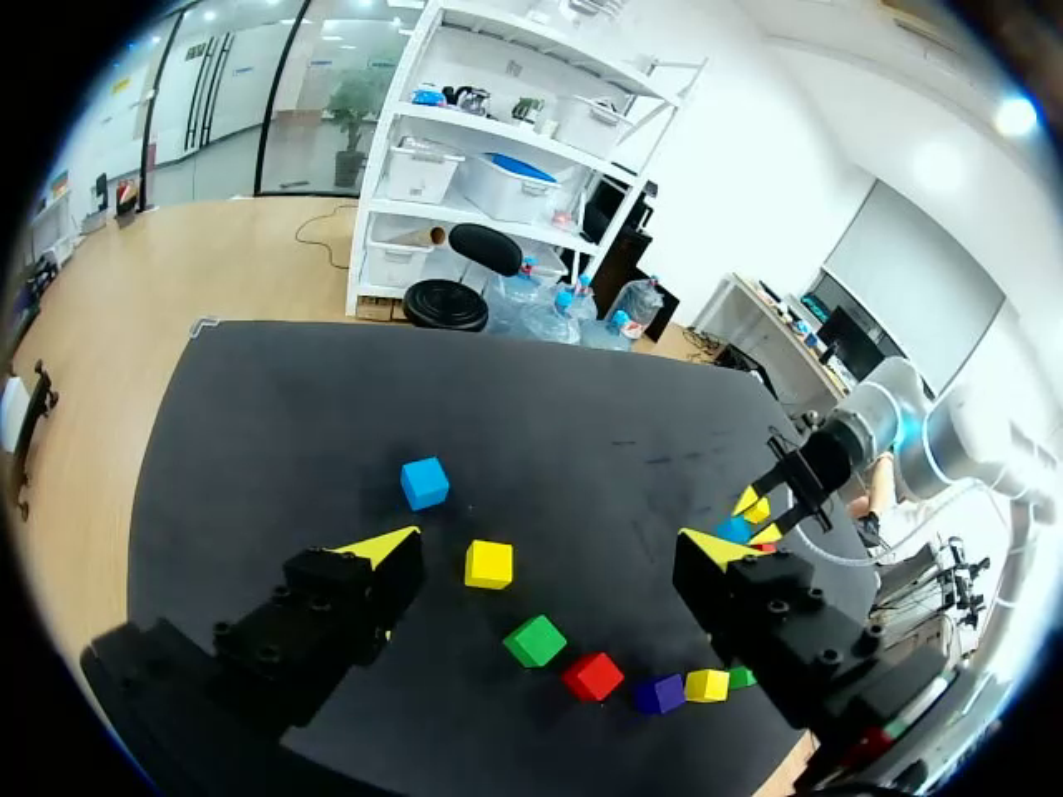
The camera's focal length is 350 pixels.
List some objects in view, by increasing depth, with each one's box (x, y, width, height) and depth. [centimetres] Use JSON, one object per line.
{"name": "red cube", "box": [563, 653, 62, 49], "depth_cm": 19.7}
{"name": "green cube", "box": [503, 614, 63, 53], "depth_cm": 20.7}
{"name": "yellow cube", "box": [465, 540, 48, 49], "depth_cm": 23.5}
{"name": "blue cube", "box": [400, 457, 48, 54], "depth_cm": 25.8}
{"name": "blue cube", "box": [714, 516, 40, 29], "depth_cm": 31.2}
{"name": "white plastic storage bin", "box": [385, 136, 80, 68], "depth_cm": 104.4}
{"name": "white metal shelf", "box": [395, 101, 243, 83], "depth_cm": 105.3}
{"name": "white plastic storage bin", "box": [555, 96, 78, 63], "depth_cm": 109.6}
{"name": "black stool", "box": [404, 224, 119, 108], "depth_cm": 116.6}
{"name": "white plastic storage bin", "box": [458, 154, 102, 70], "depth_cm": 117.1}
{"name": "white metal shelf", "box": [364, 188, 234, 68], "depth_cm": 124.2}
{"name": "plastic water bottle", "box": [520, 291, 60, 53], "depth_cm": 131.6}
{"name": "plastic water bottle", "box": [580, 310, 51, 42], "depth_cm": 143.8}
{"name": "plastic water bottle", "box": [606, 277, 58, 63], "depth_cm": 208.4}
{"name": "white desk", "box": [694, 274, 153, 141], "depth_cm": 302.0}

